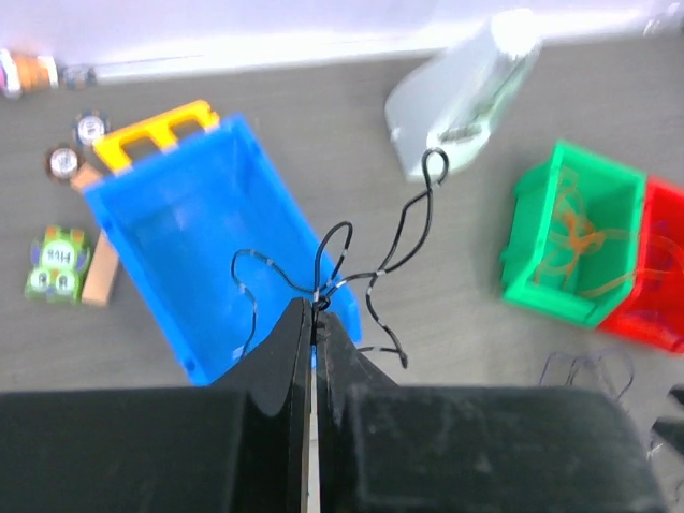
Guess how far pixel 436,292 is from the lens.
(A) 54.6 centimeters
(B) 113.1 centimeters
A
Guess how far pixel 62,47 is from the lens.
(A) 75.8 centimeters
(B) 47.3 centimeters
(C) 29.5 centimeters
B
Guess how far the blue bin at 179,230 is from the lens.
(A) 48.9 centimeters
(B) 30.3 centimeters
A
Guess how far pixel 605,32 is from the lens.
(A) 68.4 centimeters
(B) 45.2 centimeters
A
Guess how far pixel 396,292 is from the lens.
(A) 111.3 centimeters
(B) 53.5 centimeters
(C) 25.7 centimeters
B
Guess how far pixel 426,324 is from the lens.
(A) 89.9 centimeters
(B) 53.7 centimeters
B
